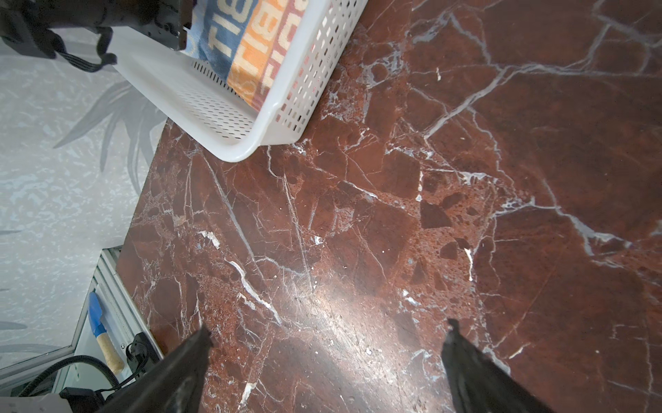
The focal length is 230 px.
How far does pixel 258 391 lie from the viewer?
314 millimetres

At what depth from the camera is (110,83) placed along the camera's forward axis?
15.64 inches

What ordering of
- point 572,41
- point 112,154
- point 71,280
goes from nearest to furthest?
point 572,41
point 112,154
point 71,280

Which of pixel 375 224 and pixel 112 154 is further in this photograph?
pixel 112 154

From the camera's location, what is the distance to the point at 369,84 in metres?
0.255

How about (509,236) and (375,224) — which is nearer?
(509,236)

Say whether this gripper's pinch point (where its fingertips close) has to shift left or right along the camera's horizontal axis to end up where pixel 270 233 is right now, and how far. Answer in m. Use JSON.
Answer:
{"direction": "left", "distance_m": 0.068}

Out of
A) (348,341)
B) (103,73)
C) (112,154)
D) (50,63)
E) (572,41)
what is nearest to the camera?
(572,41)

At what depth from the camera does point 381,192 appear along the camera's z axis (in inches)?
9.68

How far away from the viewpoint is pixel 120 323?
482 millimetres

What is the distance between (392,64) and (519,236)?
193 millimetres

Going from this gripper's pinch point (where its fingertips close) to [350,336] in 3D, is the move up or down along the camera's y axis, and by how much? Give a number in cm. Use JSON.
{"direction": "down", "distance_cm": 8.3}

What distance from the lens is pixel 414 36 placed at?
23.4 centimetres

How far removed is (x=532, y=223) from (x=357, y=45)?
0.778ft

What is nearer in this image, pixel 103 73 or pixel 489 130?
pixel 489 130

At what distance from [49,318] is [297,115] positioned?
2.399 ft

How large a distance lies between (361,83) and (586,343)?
0.936 ft

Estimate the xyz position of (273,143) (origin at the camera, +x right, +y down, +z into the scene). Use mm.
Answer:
(-51, -63, 243)

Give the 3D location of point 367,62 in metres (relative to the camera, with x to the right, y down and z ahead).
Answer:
(0.049, -0.150, 0.256)

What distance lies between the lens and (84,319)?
56.4 cm

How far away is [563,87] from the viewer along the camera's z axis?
0.599 ft

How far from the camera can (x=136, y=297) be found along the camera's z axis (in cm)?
46.3

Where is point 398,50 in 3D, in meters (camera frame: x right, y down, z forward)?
(0.079, -0.152, 0.241)

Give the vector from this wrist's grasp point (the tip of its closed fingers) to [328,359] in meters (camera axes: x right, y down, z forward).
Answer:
(0.008, 0.114, 0.175)

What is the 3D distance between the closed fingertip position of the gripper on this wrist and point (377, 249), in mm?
164

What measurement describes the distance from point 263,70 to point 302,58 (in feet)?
0.475

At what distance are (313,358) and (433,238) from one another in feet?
0.628
